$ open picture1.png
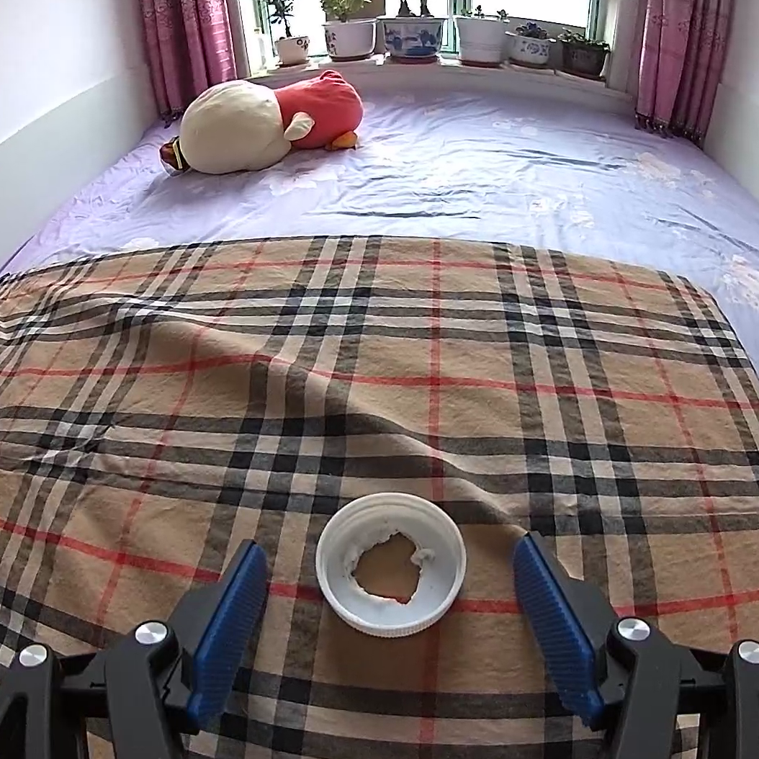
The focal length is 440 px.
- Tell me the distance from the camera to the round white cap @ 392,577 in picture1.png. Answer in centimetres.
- Roughly 12.1 cm.
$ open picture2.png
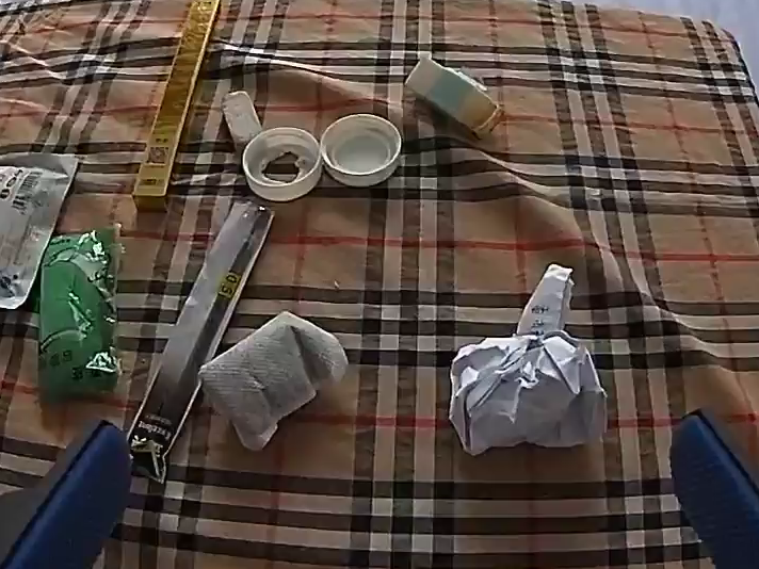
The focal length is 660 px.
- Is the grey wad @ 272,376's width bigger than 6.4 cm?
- No.
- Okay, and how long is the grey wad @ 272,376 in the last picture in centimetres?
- Roughly 5.4 cm.
